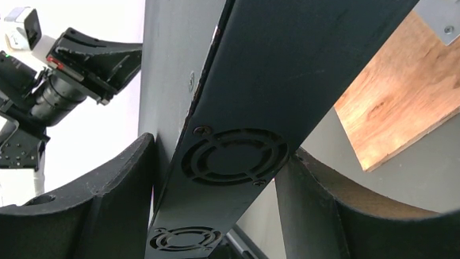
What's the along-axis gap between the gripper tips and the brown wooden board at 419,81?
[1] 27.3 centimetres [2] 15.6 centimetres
2
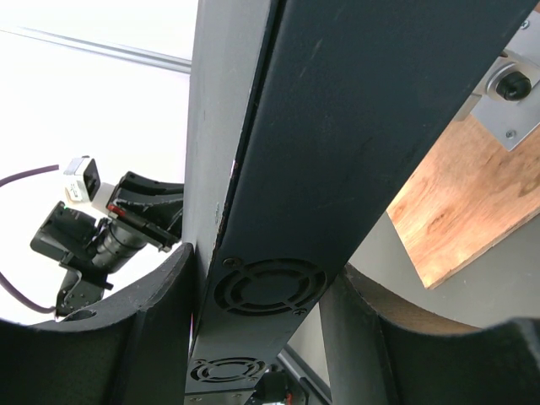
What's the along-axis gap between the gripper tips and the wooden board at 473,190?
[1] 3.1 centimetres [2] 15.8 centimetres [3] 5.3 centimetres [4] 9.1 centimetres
2
